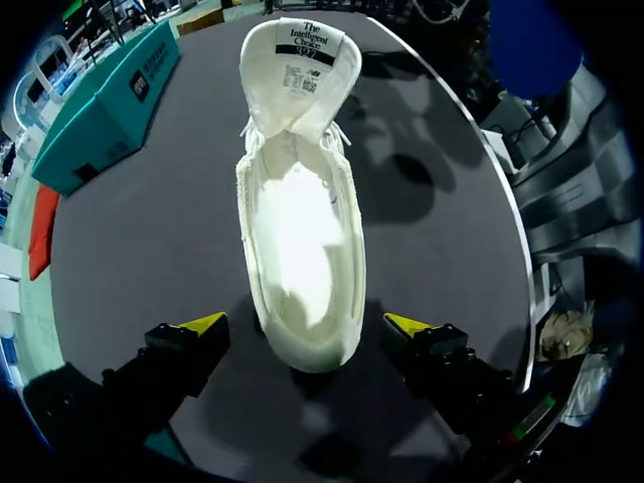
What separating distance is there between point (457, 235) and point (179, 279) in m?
0.347

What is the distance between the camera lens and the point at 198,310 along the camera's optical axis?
20.1 centimetres

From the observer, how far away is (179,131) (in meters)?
0.252

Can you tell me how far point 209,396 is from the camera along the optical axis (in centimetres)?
17.7

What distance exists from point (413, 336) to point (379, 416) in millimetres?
206

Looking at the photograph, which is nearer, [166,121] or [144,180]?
[144,180]

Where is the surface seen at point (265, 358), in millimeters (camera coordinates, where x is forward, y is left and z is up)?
(194, 52, -123)

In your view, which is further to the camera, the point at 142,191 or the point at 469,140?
the point at 469,140

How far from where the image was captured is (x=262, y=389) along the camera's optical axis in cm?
18.5

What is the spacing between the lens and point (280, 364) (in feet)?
0.635

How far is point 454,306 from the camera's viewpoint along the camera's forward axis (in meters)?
0.215

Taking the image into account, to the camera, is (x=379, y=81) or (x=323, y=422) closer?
(x=323, y=422)

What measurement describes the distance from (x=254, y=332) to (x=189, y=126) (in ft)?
1.010

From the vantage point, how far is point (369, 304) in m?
0.212

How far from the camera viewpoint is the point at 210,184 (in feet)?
0.765

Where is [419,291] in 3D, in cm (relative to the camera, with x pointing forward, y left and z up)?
(21.7, -11.8, -5.7)

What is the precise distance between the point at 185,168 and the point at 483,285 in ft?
1.437

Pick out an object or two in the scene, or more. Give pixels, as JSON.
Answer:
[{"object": "white shoe", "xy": [300, 231]}]
